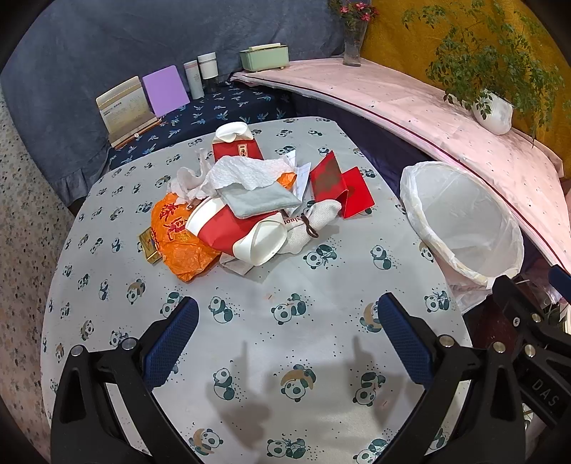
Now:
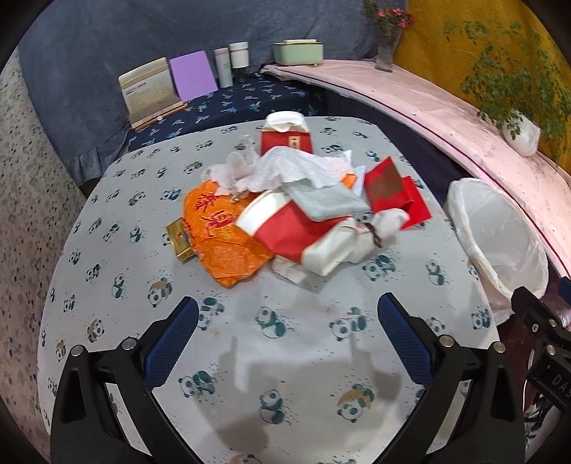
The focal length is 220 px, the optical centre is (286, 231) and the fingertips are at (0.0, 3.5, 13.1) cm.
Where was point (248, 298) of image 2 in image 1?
[203, 290]
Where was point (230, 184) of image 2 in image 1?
[184, 194]
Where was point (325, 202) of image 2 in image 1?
[254, 201]
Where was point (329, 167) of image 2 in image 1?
[268, 170]
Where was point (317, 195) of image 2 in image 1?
[249, 196]
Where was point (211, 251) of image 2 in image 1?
[171, 252]
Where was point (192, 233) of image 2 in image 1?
[157, 239]
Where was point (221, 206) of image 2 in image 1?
[179, 213]
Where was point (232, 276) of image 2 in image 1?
[188, 272]
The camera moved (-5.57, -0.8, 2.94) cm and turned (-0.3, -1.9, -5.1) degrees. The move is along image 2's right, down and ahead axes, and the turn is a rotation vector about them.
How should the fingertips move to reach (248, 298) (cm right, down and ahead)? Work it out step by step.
Same point in image 1: (203, 290)
Lens distortion: too large to triangulate
Depth by eye ≈ 20.7 cm
Right of the camera ≈ -3.7 cm
Down from the camera ≈ 6.6 cm
Offset = (right, down, depth) - fingertips = (-3.7, 6.6, 20.7) - (0.0, 3.5, 13.1) = (-3.7, 3.1, 7.6) cm
Between the fingers? no
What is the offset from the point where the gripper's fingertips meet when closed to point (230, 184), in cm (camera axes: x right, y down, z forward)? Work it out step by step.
Same point in image 1: (184, 194)
Lens distortion: too large to triangulate
Depth by eye ≈ 24.4 cm
Right of the camera ≈ -6.5 cm
Down from the camera ≈ -5.4 cm
Offset = (right, down, depth) - fingertips = (-6.5, -5.4, 24.4) - (0.0, 3.5, 13.1) = (-6.5, -8.9, 11.3) cm
Between the fingers? no
